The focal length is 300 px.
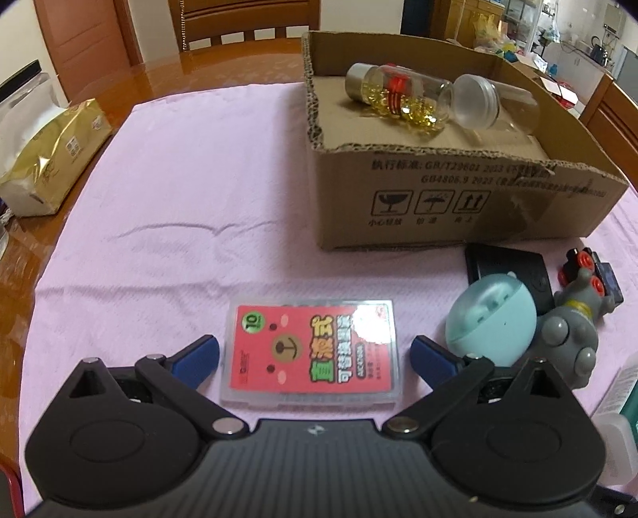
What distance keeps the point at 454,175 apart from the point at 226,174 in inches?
6.45

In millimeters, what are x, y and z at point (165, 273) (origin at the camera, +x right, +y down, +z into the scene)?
(-94, 3, 170)

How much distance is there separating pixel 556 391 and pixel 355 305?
0.105 meters

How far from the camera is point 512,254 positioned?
0.170m

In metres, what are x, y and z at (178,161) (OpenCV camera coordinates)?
(-0.119, -0.093, 0.226)

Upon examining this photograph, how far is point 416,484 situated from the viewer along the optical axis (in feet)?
0.135

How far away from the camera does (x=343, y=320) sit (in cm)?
14.8

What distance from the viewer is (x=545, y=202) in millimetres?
143

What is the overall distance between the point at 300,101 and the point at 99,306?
0.862 feet

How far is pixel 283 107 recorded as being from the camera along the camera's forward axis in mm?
267

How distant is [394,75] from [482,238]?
0.497 feet

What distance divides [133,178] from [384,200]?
0.702ft

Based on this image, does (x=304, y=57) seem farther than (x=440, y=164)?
Yes

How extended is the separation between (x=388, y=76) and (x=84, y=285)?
288mm

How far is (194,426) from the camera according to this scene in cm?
6.0

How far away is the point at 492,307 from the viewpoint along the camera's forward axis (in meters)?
0.130

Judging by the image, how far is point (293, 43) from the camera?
0.404m

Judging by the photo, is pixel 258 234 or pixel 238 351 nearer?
pixel 238 351

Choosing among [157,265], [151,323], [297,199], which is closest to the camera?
[151,323]

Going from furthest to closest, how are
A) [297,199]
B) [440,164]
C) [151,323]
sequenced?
[297,199], [151,323], [440,164]

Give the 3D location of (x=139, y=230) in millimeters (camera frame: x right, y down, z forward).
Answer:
(-128, -27, 188)

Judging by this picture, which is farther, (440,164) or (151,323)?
(151,323)

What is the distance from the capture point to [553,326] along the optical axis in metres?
0.119
